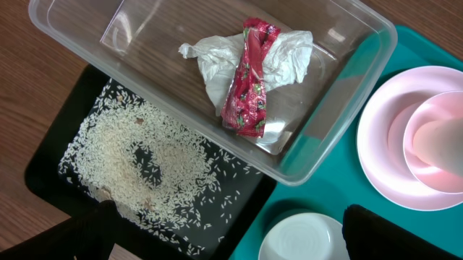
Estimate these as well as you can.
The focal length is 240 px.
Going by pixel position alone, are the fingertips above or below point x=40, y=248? above
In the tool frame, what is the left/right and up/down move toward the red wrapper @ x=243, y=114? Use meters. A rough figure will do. 0.01 m to the right / 0.03 m down
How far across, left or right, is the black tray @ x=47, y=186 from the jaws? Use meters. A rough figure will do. 0.25 m to the left
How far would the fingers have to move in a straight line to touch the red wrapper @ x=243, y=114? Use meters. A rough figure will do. 0.18 m
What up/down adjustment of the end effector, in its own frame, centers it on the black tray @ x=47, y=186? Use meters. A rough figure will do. 0.13 m down
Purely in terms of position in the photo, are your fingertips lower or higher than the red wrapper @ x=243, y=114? lower
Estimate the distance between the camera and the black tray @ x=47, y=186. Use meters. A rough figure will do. 0.31 m
